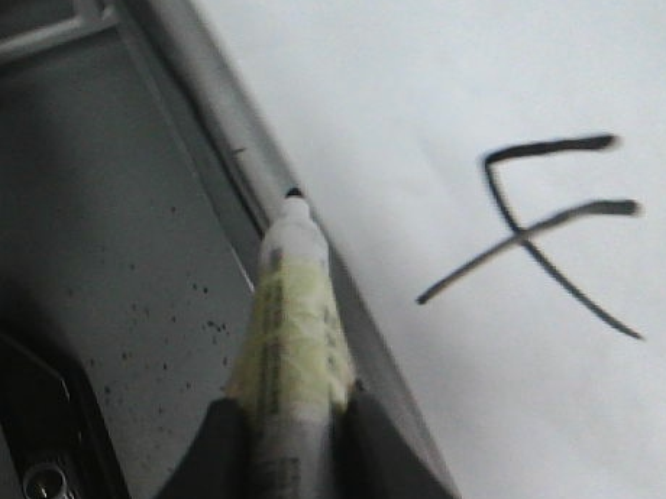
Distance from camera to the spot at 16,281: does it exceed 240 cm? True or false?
false
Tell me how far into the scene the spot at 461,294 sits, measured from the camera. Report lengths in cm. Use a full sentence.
Looking through the camera, the spot at 461,294 is about 23.3 cm away.
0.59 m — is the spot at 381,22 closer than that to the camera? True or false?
true
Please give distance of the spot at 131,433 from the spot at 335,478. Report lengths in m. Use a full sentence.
The direct distance between the spot at 131,433 and the spot at 335,478 works out to 1.004 m.
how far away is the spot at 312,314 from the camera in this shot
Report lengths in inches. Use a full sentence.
The distance from the camera to the spot at 312,314 is 5.1 in.
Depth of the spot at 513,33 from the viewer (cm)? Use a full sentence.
The spot at 513,33 has a depth from the camera of 21.2 cm.
